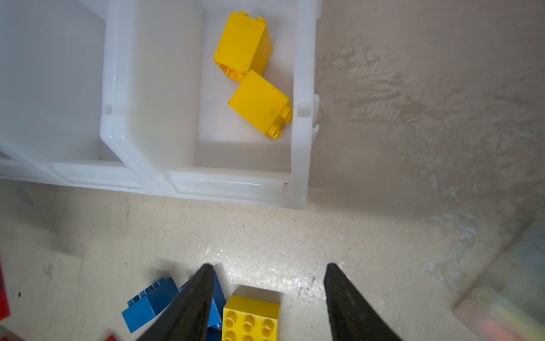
- Is the yellow lego at pixel (x=245, y=47) leftwards compared to the claw? Return a boolean.
- True
- Measured only along the gripper's pointing direction, how far away from the fingertips is the blue lego at pixel (x=146, y=304)?
- 0.041 meters.
- Determine if the end effector, advanced 0.2 meters along its pointing direction, would still be short of the yellow lego at pixel (x=245, y=47). Return a boolean.
- False
- Teleop check: in the wrist view, should I jog up or down to line up with the yellow lego at pixel (x=245, y=47), and how far?
- Up 0.098 meters.
- Measure the gap from the fingertips to the yellow brick at pixel (x=260, y=103).
- 0.110 meters.
